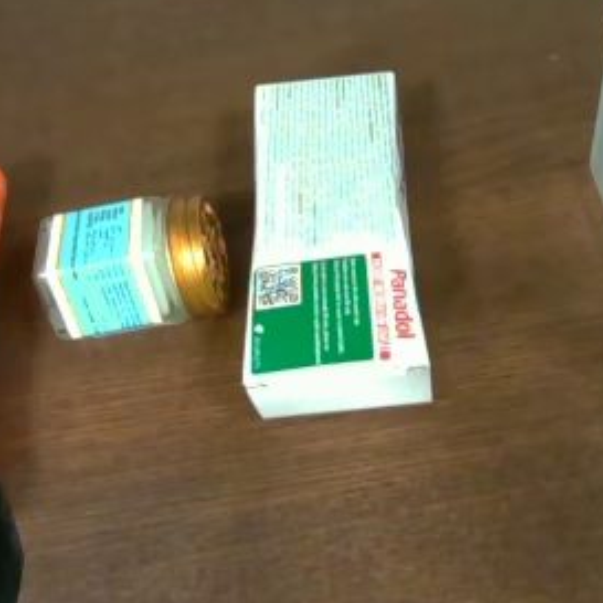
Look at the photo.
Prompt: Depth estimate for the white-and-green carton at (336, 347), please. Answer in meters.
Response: about 0.198 meters

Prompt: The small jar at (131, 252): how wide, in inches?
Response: about 1.6 inches

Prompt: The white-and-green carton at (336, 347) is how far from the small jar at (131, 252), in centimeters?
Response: about 6.8 centimeters

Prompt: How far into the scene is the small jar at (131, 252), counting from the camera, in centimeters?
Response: about 21.2 centimeters

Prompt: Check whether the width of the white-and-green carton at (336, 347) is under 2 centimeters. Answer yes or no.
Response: no

